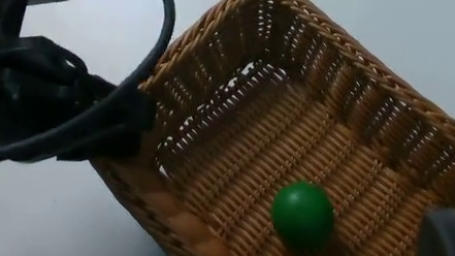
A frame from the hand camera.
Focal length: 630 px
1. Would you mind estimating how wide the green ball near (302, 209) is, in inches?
About 1.7 in across.
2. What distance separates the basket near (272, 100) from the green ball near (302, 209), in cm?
About 11.1 cm apart.
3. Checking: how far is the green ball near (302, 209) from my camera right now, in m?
The depth is 0.429 m.
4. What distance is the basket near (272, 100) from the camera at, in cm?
Depth: 51.3 cm.
